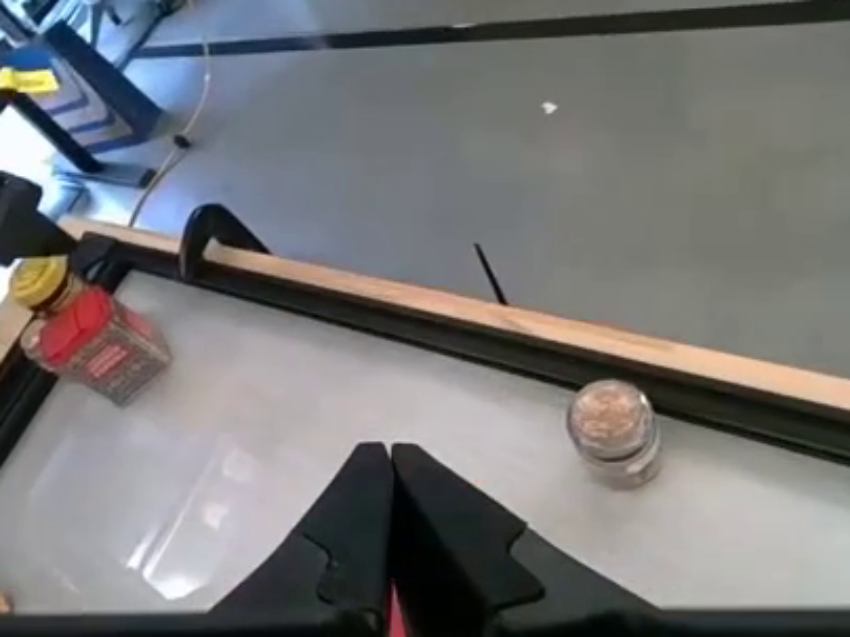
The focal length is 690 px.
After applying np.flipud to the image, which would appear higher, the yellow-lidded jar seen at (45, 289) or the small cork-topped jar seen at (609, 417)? the small cork-topped jar
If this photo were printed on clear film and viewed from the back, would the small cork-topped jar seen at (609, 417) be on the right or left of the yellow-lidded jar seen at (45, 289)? left
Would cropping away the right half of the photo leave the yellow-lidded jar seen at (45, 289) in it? yes
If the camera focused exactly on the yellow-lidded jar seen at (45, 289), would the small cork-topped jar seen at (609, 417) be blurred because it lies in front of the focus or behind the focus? in front of the focus
